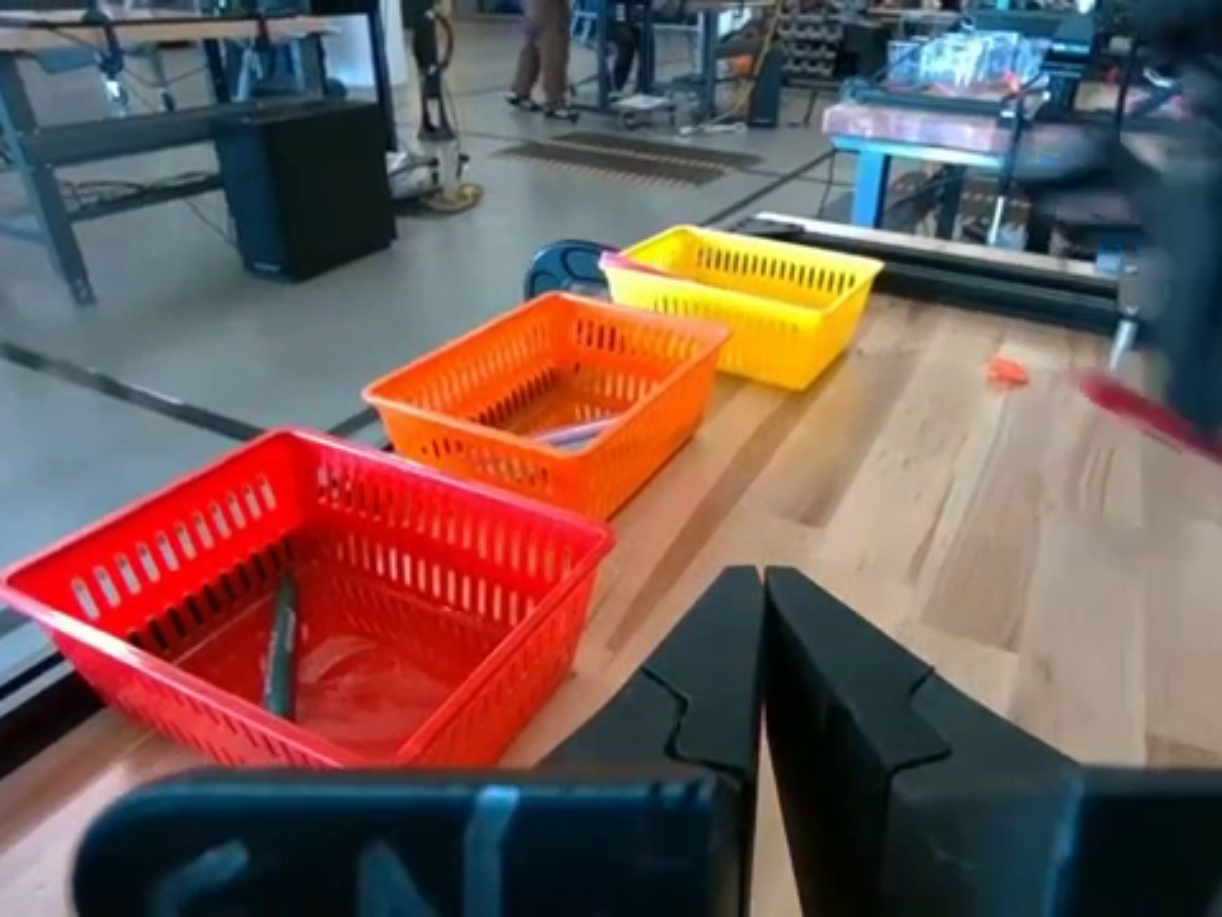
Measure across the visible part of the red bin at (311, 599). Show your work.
True size ≈ 15.8 cm
Edges: (75, 535), (555, 687)
Size in pixels = sqrt((555 - 75)^2 + (687 - 535)^2) = 503 px
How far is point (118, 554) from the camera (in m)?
0.266
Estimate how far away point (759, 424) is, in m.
0.458
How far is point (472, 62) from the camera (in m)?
5.607
